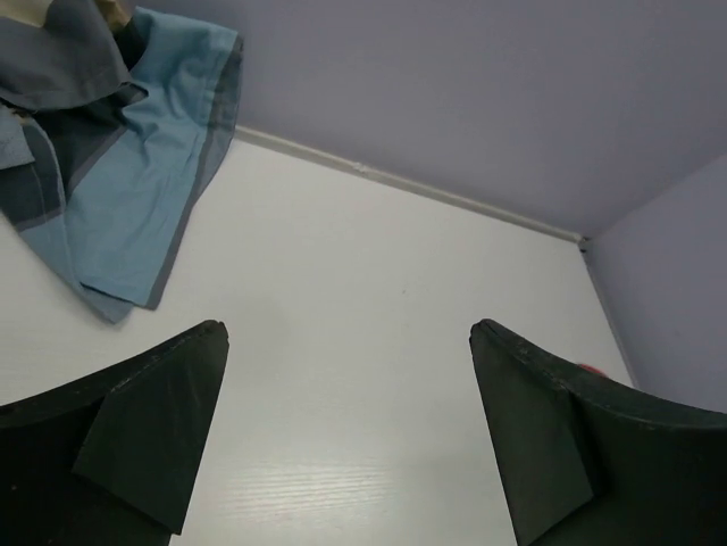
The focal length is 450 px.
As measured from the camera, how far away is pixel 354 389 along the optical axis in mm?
489

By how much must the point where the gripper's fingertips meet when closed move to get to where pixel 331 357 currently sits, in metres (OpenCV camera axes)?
(-0.034, 0.071, 0.345)

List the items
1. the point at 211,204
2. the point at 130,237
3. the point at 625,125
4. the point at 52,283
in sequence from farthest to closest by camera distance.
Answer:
1. the point at 625,125
2. the point at 211,204
3. the point at 130,237
4. the point at 52,283

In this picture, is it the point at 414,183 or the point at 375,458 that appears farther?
the point at 414,183

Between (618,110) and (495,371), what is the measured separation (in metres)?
0.70

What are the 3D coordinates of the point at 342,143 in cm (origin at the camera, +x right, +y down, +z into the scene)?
(-3.7, -20.5, 67.3)

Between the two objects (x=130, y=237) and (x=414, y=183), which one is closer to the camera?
(x=130, y=237)

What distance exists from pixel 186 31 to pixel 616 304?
861 mm

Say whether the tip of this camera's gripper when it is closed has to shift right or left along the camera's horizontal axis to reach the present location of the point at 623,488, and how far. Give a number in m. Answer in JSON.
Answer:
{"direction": "right", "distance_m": 0.044}

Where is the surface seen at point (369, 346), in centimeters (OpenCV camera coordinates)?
(0.3, 7.9, 52.7)

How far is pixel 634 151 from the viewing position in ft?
2.44

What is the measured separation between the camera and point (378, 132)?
2.166ft

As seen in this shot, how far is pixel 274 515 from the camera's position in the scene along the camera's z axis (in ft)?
1.28

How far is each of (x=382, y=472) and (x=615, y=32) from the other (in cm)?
60.1

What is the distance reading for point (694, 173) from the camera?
31.15 inches

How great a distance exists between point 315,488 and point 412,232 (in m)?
0.39

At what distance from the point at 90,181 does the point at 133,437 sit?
46.3cm

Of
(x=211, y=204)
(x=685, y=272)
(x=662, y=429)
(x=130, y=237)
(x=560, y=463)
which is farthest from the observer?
(x=685, y=272)

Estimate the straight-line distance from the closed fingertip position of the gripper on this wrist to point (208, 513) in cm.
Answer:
31.1

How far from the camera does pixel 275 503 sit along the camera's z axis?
0.40 metres

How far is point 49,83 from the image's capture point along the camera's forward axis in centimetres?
42.8

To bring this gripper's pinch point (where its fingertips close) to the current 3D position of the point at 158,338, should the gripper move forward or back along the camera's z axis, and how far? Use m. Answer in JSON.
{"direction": "forward", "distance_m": 0.268}

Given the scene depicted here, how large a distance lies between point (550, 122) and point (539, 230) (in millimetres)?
251

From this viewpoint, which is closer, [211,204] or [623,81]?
[211,204]

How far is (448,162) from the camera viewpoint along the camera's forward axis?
2.384 feet

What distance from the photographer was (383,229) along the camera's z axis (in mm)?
642

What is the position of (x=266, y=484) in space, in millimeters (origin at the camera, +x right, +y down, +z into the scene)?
(-91, 185, 400)
